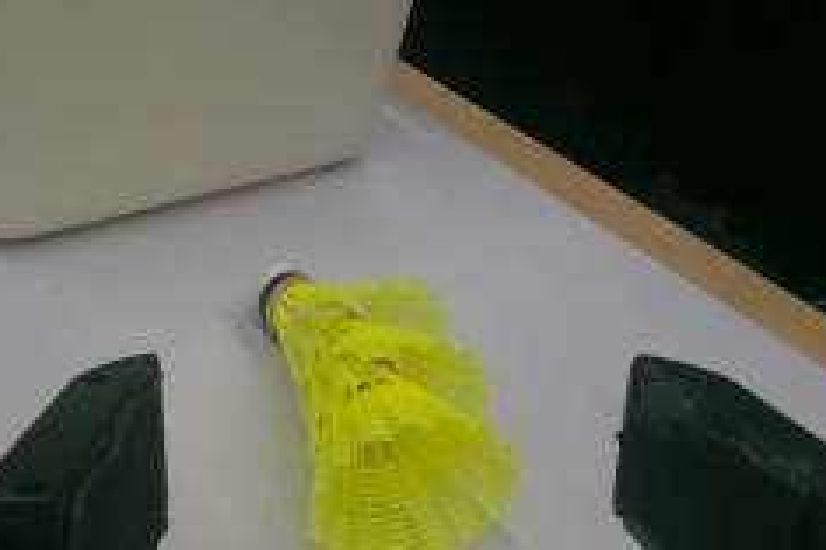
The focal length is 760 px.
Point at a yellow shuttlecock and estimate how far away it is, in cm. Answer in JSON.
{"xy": [414, 464], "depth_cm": 24.8}
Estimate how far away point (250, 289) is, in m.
0.333
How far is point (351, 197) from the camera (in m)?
0.408
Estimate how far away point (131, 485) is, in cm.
8.3
